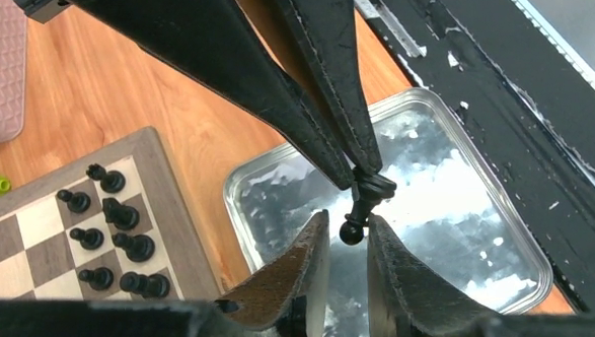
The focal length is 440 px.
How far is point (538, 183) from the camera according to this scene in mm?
313

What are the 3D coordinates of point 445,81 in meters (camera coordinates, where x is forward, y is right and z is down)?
(0.358, 0.125, -0.073)

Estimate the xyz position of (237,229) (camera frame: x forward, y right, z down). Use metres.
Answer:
(0.332, -0.043, 0.045)

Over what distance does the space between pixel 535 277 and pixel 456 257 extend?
0.055 meters

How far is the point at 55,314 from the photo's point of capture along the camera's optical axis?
3.7 cm

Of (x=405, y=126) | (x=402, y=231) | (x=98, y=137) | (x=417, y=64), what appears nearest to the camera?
(x=402, y=231)

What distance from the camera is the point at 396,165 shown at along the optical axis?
0.334 m

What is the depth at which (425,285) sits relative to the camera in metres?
0.085

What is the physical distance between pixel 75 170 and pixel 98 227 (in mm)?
54

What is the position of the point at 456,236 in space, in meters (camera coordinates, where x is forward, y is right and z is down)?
(0.306, 0.115, 0.049)

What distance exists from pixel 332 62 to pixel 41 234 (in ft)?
1.045

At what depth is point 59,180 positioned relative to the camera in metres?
0.356

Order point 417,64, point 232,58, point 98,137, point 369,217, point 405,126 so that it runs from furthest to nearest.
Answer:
point 98,137
point 417,64
point 405,126
point 369,217
point 232,58

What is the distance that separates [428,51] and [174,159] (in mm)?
233

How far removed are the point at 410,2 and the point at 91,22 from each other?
302 millimetres

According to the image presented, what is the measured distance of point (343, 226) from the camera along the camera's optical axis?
0.454 feet

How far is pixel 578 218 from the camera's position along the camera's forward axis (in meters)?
0.299

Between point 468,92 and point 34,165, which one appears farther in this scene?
point 34,165

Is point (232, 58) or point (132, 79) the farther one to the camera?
point (132, 79)

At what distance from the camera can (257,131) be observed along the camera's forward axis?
371 millimetres

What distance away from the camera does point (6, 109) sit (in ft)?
1.308

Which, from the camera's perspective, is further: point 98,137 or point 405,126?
point 98,137

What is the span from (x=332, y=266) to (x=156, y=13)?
26.5cm
